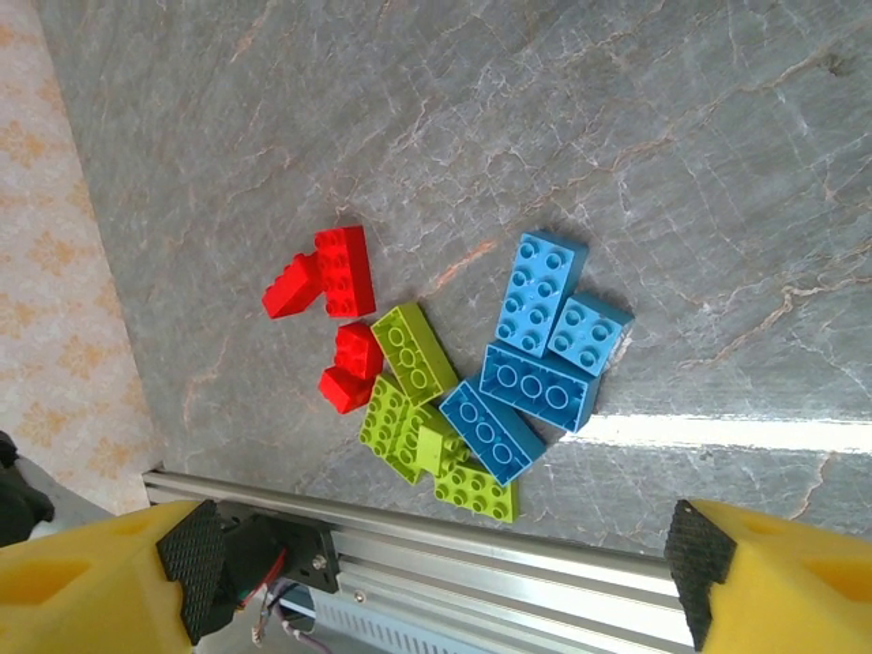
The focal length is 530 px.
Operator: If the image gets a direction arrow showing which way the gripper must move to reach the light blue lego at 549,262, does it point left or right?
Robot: right
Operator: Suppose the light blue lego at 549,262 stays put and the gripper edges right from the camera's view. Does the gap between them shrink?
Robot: yes
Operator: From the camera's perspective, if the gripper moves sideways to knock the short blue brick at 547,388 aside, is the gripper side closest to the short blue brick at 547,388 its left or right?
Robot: right
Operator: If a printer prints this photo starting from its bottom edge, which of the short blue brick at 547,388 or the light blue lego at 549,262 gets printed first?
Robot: the short blue brick
